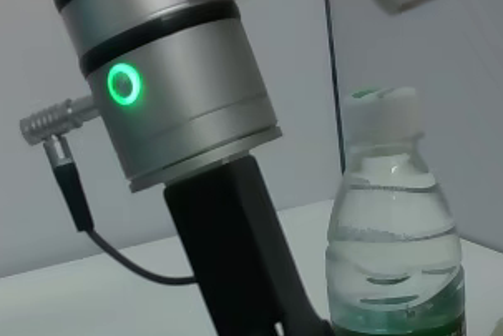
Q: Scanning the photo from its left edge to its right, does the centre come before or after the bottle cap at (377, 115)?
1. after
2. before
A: 2
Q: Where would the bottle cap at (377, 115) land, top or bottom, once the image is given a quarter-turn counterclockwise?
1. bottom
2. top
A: 2
